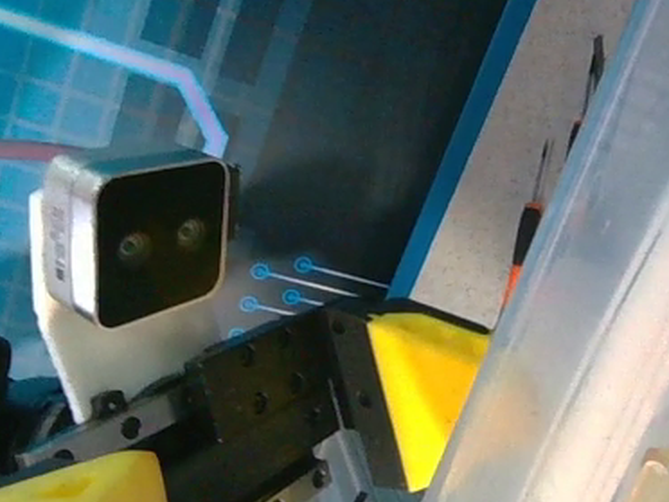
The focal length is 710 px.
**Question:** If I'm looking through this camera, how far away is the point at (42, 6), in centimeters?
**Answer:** about 58.1 cm

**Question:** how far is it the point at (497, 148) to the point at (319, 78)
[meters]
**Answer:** about 0.180 m

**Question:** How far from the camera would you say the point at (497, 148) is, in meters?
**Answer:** about 0.583 m

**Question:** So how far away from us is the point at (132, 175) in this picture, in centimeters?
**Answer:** about 17.4 cm

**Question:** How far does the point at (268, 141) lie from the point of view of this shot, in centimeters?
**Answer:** about 66.2 cm

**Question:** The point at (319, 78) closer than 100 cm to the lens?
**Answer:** yes

